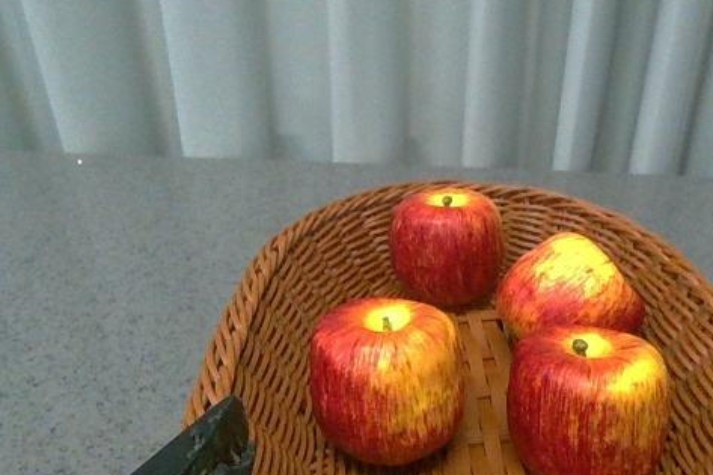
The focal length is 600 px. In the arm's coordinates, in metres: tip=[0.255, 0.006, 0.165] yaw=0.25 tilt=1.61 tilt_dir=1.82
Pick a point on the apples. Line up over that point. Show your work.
Apples: at (386, 377)
Where the gripper would land: below the picture
Gap right in the picture ≈ -0.026 m
Gap up in the picture ≈ 0.106 m
Picture right, in the arm's axes = (cos(yaw), sin(yaw)) = (cos(0.25), sin(0.25)) = (0.969, 0.247)
Picture up, in the arm's axes = (-sin(yaw), cos(yaw)) = (-0.247, 0.969)
Move = gap right × picture right + gap up × picture up = -0.026 × (0.969, 0.247) + 0.106 × (-0.247, 0.969) = (-0.051, 0.096) m
Goal = tip + move = (0.255, 0.006) + (-0.051, 0.096) = (0.204, 0.102) m
Length of the move = √((-0.051)² + 0.096²) = 0.109 m
Lined up already (within 0.02 m)? 0.109 ≥ 0.02, so no
